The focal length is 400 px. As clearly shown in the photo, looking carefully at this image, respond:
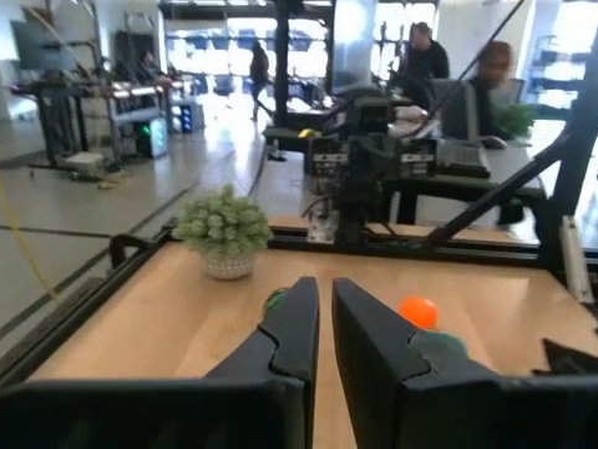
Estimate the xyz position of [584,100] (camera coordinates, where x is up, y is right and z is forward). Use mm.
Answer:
(195, 450, 640)

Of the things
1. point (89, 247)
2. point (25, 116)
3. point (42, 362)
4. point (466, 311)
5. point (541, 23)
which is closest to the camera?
point (42, 362)

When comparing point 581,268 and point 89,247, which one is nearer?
point 581,268

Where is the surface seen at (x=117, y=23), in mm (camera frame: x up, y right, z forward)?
(2206, -1989, 4369)

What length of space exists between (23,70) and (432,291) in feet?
13.97

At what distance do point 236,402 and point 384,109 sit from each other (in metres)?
0.58

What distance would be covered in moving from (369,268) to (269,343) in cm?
66.5

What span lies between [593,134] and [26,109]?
630.0 centimetres

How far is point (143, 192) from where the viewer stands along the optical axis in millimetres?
3594

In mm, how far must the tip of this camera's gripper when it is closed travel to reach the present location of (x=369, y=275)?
604

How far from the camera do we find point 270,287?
646mm

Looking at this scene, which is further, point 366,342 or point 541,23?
point 541,23

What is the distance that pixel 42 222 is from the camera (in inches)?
114.23

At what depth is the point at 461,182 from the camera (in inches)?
41.38

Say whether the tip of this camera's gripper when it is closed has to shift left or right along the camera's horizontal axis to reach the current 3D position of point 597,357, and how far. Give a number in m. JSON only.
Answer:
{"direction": "right", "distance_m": 0.344}

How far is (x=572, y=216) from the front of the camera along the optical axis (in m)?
0.71

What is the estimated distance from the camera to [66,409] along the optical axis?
3.5 centimetres

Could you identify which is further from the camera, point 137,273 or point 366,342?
point 137,273

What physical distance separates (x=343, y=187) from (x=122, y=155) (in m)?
4.37

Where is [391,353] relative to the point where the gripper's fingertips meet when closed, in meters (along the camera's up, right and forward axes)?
(-0.001, 0.007, -0.043)

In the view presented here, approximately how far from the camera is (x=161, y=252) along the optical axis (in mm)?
745

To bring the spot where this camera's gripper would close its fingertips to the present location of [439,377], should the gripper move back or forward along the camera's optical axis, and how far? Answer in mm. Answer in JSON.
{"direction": "back", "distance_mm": 52}

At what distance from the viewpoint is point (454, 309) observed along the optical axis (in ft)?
1.98

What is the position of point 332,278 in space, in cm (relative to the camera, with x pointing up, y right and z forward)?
(-9.1, 5.5, 68.0)

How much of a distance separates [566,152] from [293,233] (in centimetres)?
50.0

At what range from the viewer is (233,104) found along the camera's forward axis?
499.8 centimetres

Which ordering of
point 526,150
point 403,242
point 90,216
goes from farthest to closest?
point 90,216 → point 526,150 → point 403,242
